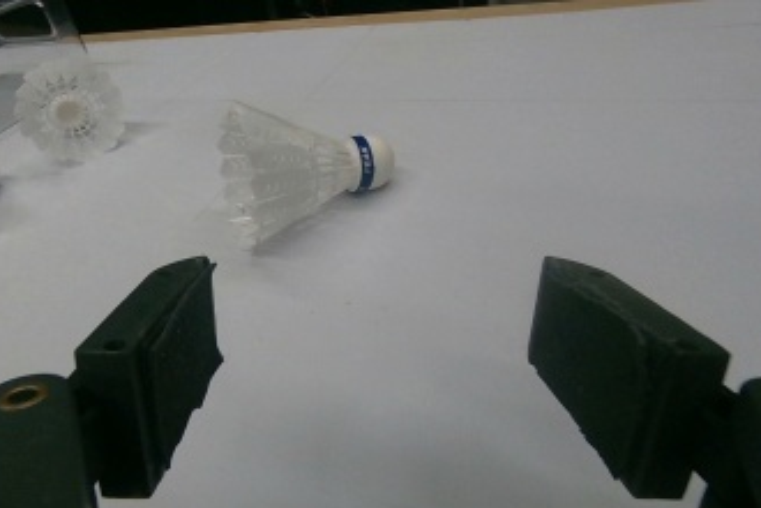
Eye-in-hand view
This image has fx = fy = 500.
Q: Can you tell me if the shuttlecock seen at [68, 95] is too wide for a gripper that opens to 4in?
A: No.
Q: Holding the camera still, in which sideways direction must the shuttlecock be moved to be centred in the image?
A: Right.
